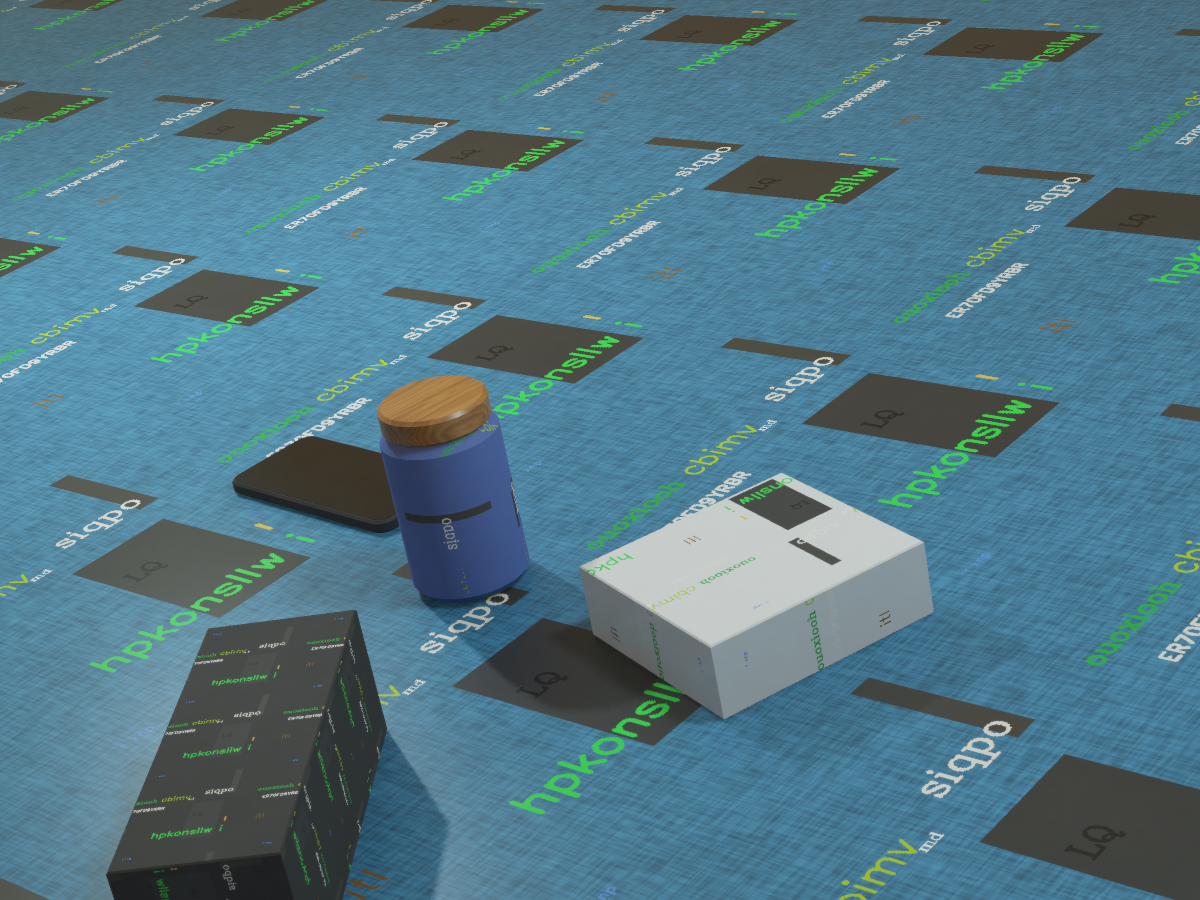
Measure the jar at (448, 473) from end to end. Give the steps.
Real size ≈ 12.2 cm
Edge pixels: (427, 378), (476, 600)
Size in pixels = √((476 − 427)² + (600 − 378)²) = 227 px
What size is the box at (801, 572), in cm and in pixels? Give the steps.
Real size ≈ 14.9 cm
Edge pixels: (626, 654), (896, 529)
Size in pixels = √((896 − 626)² + (654 − 529)²) = 298 px
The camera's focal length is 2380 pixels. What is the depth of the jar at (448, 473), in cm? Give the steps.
Distance = focal length × real size ÷ size in pixels = 2380 × 12.2 ÷ 227 = 127.9 cm
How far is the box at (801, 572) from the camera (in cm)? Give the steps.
Distance = focal length × real size ÷ size in pixels = 2380 × 14.9 ÷ 298 = 119.0 cm
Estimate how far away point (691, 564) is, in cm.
119.0
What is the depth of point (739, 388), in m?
1.469
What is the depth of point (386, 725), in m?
1.185
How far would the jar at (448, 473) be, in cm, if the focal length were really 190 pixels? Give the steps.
Distance = focal length × real size ÷ size in pixels = 190 × 12.2 ÷ 227 = 10.2 cm
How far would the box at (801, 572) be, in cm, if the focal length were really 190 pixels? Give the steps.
Distance = focal length × real size ÷ size in pixels = 190 × 14.9 ÷ 298 = 9.5 cm
